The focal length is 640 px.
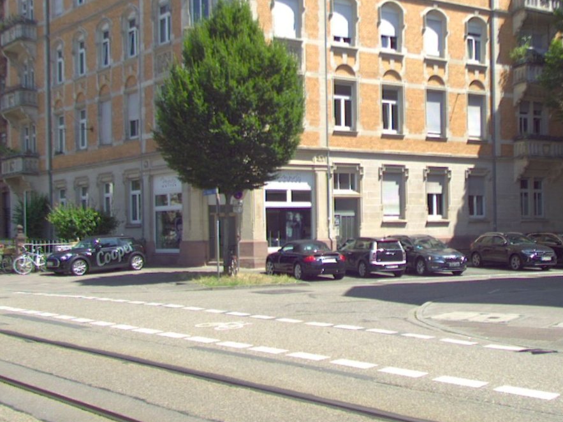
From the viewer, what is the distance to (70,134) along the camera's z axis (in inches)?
1391

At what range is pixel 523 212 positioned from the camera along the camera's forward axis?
33.5m

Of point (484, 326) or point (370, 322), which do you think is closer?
point (484, 326)

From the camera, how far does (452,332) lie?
393 inches

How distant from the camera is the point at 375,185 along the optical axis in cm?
2974

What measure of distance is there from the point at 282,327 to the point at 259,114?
13.4m

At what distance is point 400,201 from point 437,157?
2925mm

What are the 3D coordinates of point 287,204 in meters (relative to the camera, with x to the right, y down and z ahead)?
(0.32, -0.32, 32.62)

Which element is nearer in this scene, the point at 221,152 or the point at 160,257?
the point at 221,152

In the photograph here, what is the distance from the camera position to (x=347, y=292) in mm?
17166

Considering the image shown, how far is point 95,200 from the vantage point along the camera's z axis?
3344cm

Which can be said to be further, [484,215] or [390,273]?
[484,215]

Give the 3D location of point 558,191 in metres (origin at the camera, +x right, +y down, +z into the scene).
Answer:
(15.29, -1.05, 34.20)

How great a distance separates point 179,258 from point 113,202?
612 centimetres

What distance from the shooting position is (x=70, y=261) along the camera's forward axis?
24.2 meters

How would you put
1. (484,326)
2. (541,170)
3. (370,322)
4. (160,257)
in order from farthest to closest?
(541,170) > (160,257) > (370,322) > (484,326)

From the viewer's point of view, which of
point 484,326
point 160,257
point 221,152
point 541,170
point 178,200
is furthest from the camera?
point 541,170

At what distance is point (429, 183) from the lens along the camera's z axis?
1229 inches

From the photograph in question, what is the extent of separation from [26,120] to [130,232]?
12480 mm

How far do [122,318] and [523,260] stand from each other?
61.6ft

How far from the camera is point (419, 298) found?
1566cm

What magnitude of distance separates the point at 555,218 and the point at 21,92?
101 feet

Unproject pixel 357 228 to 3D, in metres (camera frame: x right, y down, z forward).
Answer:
(3.55, 0.81, 29.42)
